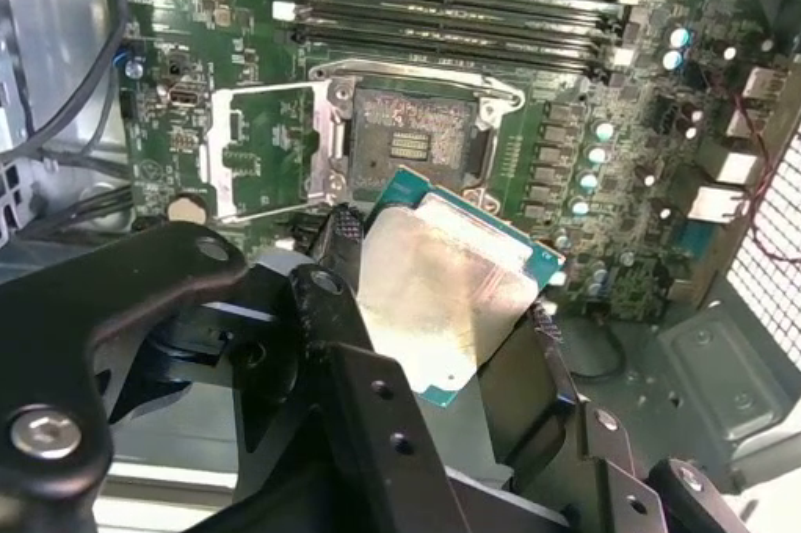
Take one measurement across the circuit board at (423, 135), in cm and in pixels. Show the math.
Physical span ≈ 29.9 cm
Endpoints: (129, 135), (745, 135)
Apparent span = 745 − 129 = 616 px
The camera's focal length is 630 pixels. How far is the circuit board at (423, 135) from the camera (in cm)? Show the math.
Distance = focal length × physical span / apparent span = 630 × 29.9 / 616 = 30.6 cm
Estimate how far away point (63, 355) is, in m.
0.07
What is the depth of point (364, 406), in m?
0.08
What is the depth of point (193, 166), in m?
0.32
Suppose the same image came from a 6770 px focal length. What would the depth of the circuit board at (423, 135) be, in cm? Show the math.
Distance = focal length × physical span / apparent span = 6770 × 29.9 / 616 = 328.6 cm
